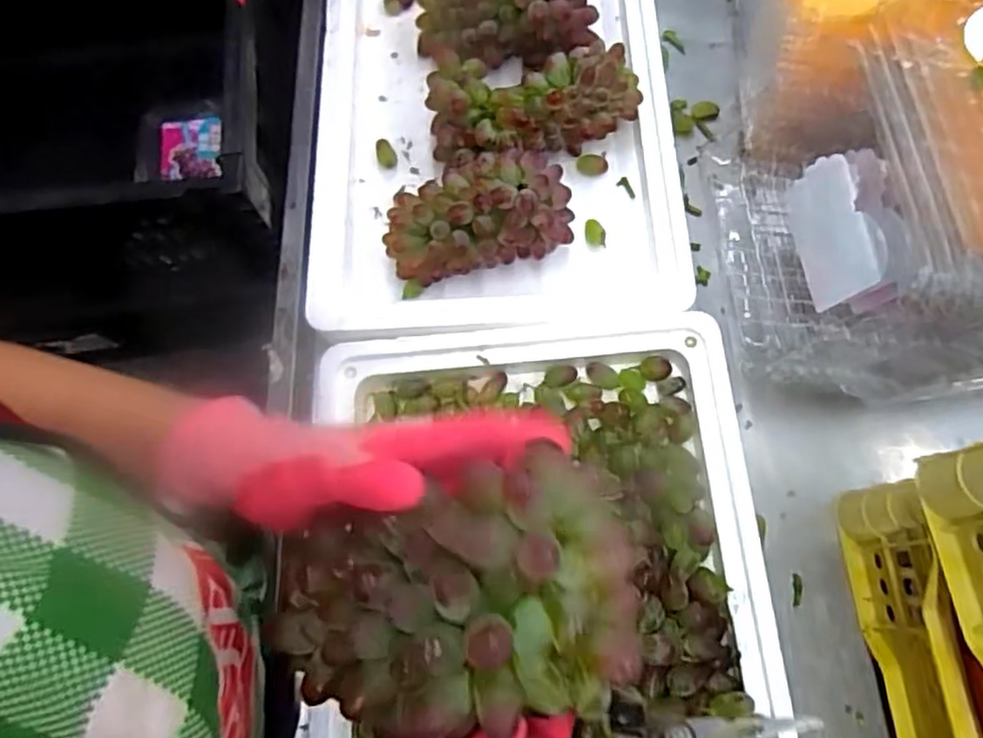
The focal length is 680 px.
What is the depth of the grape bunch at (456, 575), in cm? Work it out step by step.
Edges: (278, 594), (638, 594)
Actual size ≈ 13.3 cm
Apparent size = 638 − 278 = 360 px
Distance from the camera = focal length × actual size ÷ apparent size = 680 × 13.3 ÷ 360 = 25.1 cm
